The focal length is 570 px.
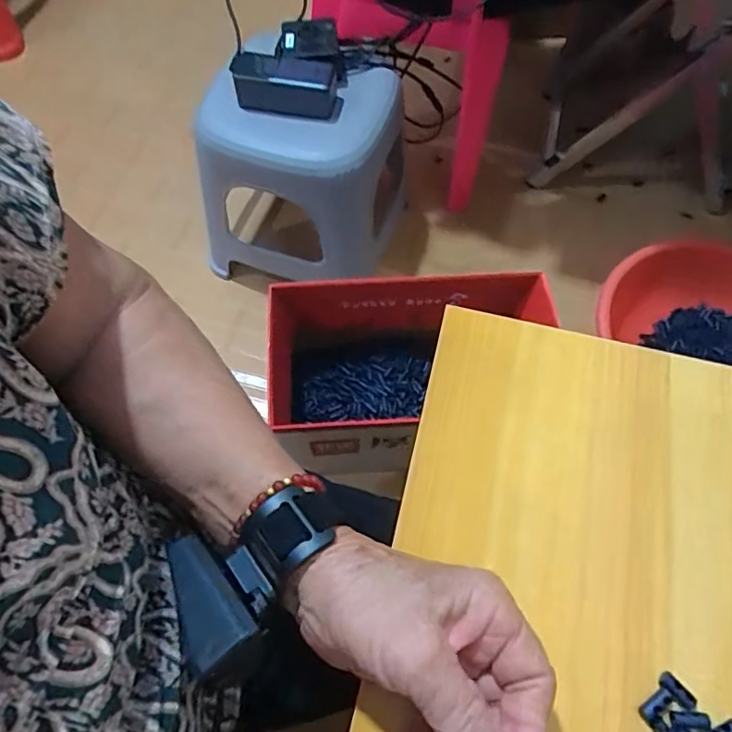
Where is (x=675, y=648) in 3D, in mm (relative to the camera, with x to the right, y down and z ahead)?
(170, 155, 315)

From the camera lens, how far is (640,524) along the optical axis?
349 mm

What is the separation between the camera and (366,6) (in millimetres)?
915

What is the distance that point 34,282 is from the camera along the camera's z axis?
0.253 m

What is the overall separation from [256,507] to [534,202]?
1.028 m

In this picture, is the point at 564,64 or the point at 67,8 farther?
the point at 67,8

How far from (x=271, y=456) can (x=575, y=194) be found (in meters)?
1.011

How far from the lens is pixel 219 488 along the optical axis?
0.971 ft

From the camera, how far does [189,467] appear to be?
0.304 m

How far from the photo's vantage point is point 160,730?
0.288 meters

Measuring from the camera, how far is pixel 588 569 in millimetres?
338

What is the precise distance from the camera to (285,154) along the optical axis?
0.763 m

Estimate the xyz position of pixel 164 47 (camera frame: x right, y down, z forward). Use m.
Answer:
(-0.595, -0.942, 1.692)

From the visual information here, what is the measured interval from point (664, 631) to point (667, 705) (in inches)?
1.48

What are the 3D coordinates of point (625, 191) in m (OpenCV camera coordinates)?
(0.513, -0.345, 1.130)

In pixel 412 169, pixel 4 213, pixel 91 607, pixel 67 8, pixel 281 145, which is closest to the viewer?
pixel 4 213

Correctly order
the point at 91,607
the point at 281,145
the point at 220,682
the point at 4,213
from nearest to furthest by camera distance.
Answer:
the point at 4,213, the point at 91,607, the point at 220,682, the point at 281,145

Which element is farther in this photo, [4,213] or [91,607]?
[91,607]

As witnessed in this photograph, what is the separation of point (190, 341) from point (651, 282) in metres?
0.885

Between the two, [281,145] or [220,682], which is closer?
[220,682]

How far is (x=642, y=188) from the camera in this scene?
1.129m

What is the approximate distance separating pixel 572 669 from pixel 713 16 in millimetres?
1120

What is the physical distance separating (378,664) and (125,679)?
0.127 m
